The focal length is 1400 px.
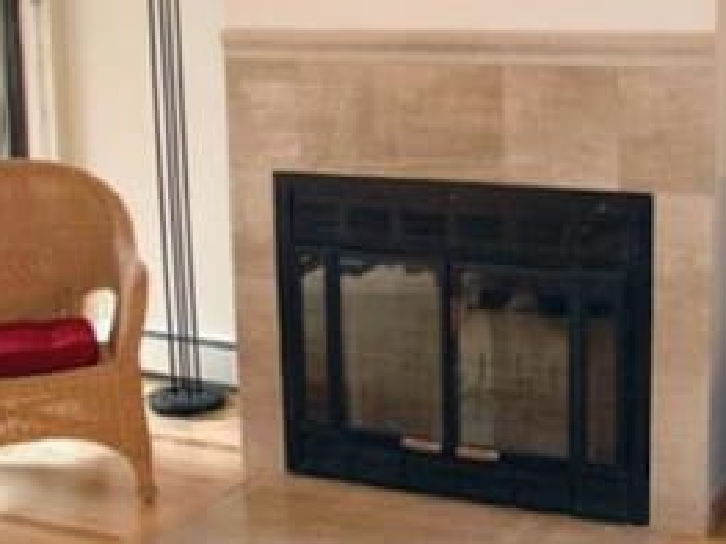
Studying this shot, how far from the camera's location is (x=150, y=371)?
4.15 m

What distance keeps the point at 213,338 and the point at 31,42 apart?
3.15 ft

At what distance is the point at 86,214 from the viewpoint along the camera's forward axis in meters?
3.44

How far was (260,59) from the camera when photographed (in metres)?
3.15

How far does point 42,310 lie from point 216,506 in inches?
26.6

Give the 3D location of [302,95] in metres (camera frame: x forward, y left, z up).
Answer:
(3.12, 0.13, 0.39)

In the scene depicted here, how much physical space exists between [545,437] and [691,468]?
1.07 feet

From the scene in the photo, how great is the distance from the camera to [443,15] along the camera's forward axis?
2.91m

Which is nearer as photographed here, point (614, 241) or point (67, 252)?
point (614, 241)

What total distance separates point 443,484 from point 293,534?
352 millimetres

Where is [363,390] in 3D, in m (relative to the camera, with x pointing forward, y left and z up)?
(3.21, 0.00, -0.27)

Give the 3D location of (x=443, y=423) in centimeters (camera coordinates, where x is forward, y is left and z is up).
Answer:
(311, -18, -33)

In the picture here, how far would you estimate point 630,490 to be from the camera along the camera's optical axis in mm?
2918

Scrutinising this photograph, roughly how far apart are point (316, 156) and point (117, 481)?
34.7 inches

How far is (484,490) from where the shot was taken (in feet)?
10.1

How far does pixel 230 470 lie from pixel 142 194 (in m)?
0.98

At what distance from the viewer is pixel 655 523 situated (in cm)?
291

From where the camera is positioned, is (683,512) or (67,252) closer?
(683,512)

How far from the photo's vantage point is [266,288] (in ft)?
10.7

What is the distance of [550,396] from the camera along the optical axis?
2976 millimetres
